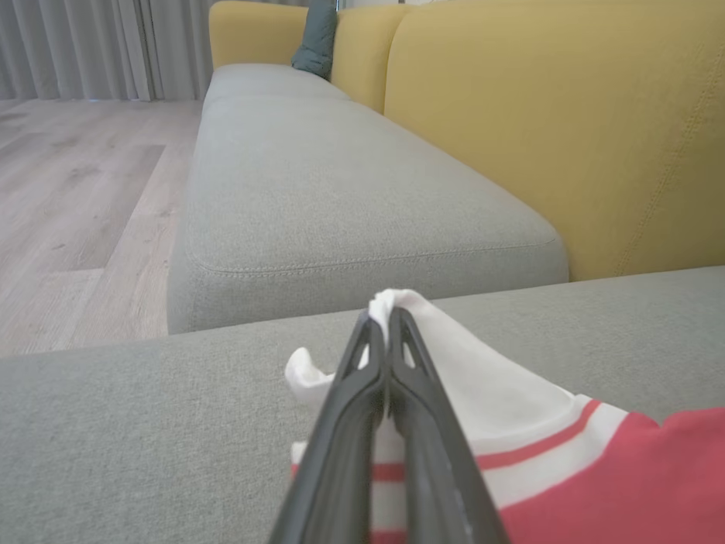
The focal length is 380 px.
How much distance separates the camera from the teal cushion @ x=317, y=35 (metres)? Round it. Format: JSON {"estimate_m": 2.01}
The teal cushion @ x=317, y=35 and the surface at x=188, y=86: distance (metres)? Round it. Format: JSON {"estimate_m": 1.59}
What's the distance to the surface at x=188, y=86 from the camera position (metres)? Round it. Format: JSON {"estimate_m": 3.09}
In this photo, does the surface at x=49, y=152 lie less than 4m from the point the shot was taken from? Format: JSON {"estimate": true}
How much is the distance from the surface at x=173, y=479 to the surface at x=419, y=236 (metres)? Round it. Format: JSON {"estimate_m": 0.38}
